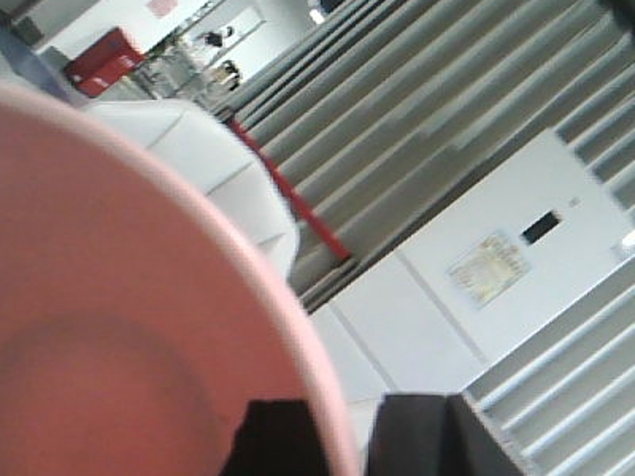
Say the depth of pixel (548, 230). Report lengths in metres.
2.918 metres
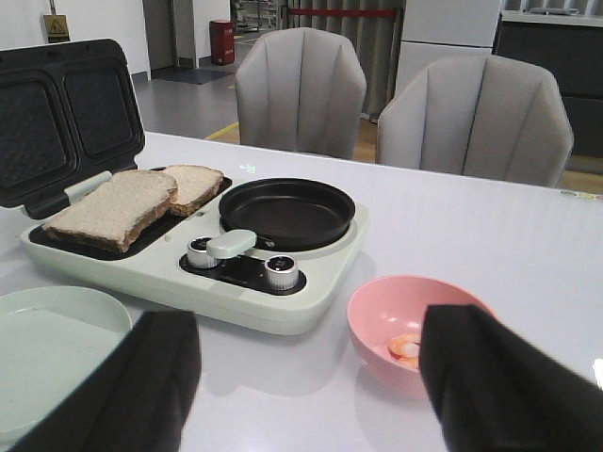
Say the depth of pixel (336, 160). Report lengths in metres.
0.934 metres
